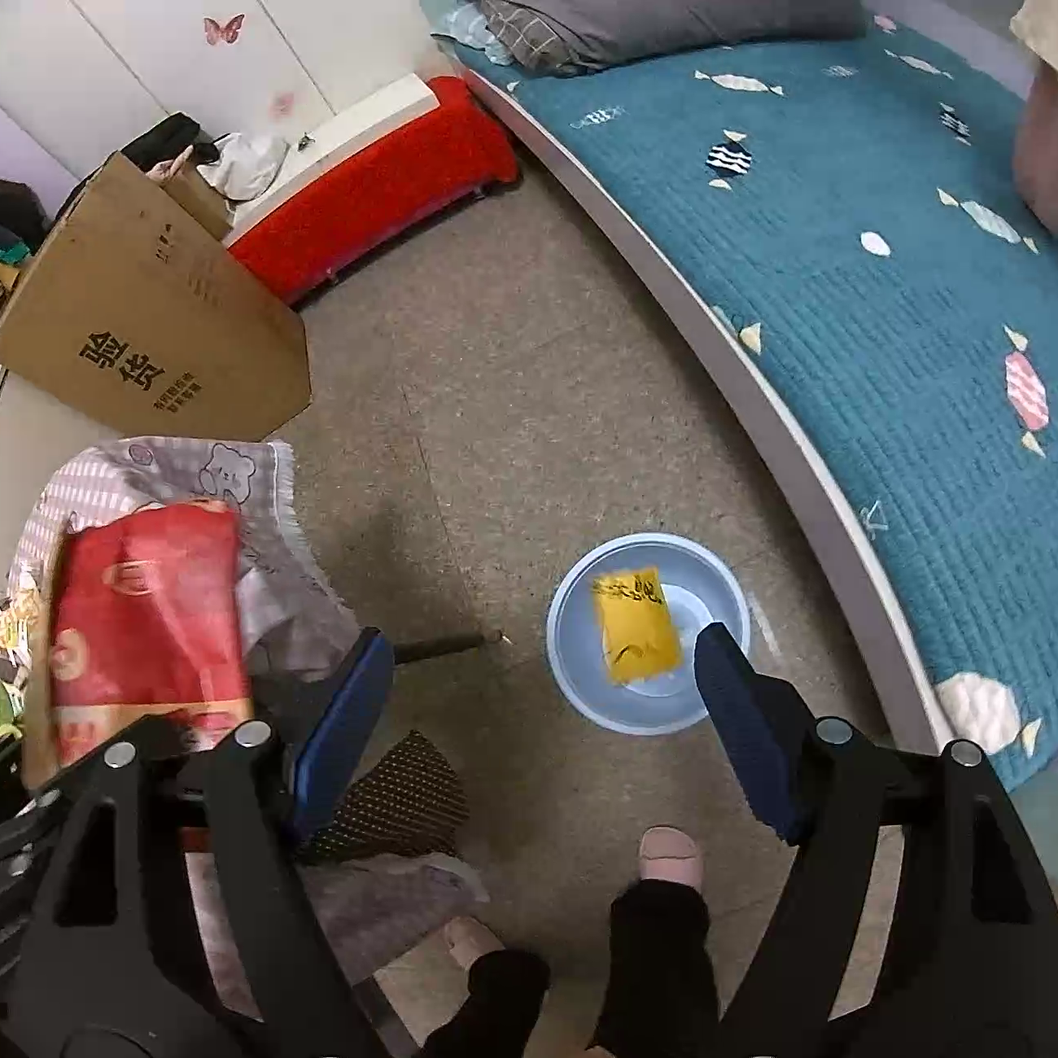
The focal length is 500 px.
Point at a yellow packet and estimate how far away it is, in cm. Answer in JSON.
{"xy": [643, 640], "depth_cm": 69.8}
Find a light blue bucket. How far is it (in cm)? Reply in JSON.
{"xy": [665, 703], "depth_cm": 63.3}
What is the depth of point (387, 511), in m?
1.03
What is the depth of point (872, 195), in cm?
47.8
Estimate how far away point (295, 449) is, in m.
1.18
